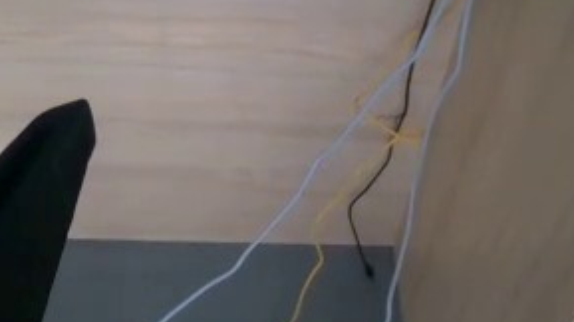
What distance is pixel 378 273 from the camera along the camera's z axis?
1246 mm

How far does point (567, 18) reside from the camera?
0.613 metres

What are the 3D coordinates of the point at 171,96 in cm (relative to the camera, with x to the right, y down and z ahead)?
(-16.8, -9.4, 101.0)

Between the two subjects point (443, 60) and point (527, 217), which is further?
point (443, 60)

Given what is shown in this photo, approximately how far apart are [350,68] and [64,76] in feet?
1.357

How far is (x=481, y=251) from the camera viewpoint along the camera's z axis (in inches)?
32.22

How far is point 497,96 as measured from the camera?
772mm

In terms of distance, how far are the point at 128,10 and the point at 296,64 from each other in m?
0.245

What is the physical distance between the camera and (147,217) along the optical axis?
1.225 metres

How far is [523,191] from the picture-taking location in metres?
0.697

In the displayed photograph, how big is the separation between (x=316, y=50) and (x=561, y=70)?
397 mm

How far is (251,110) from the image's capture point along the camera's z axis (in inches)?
40.64

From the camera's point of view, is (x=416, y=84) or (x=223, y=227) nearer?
(x=416, y=84)

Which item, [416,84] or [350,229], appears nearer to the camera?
[416,84]

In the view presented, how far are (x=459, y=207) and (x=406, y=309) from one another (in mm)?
332

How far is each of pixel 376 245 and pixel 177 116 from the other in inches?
18.78

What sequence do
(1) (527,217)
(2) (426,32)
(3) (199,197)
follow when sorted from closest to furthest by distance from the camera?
1. (1) (527,217)
2. (2) (426,32)
3. (3) (199,197)

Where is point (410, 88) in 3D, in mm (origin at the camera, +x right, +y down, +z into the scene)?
(186, -105, 988)

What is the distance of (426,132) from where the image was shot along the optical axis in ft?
3.451

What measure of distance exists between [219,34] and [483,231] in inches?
17.17

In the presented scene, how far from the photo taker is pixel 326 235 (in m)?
1.255

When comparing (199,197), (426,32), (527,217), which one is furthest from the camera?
(199,197)

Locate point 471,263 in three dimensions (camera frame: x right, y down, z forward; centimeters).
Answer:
(23.8, 13.2, 85.1)
